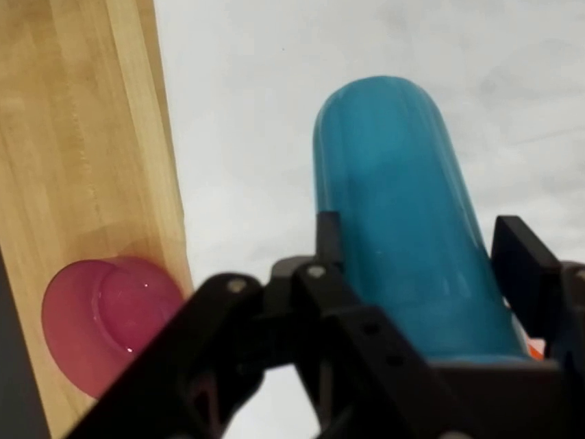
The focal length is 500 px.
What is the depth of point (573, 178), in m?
0.32
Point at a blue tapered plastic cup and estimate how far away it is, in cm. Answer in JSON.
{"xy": [417, 268], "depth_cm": 14.5}
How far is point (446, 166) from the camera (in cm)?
17.7
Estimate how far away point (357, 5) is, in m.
0.34
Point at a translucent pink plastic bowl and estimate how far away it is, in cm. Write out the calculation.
Position in the image: (113, 300)
Opposite edges: (54, 361), (146, 261)
Span in pixels = sqrt((146 - 54)^2 + (361 - 261)^2) = 136 px
Actual span: about 11.9 cm
Distance = focal length * actual span / span in pixels = 500 * 11.9 / 136 = 43.8 cm
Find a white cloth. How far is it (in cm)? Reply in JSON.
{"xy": [478, 19], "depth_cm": 31.8}
